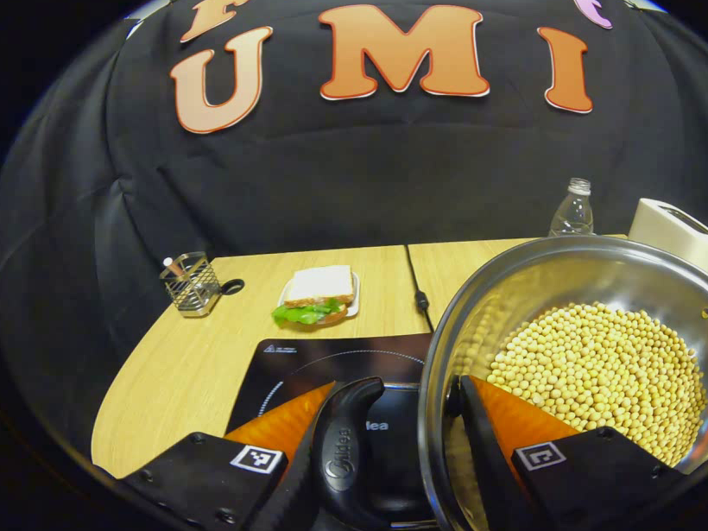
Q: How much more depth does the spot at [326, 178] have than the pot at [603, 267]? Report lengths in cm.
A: Roughly 39.7 centimeters.
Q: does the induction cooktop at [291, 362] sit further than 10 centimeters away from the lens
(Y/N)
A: Y.
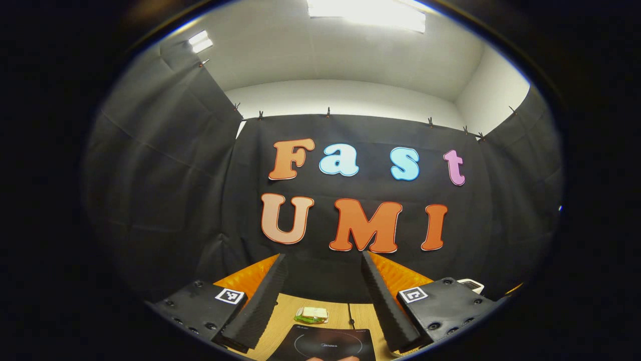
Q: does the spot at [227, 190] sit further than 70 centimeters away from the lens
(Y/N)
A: Y.
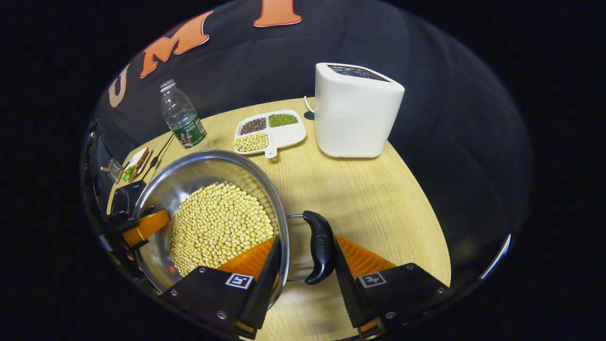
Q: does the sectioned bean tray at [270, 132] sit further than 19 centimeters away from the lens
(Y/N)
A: Y.
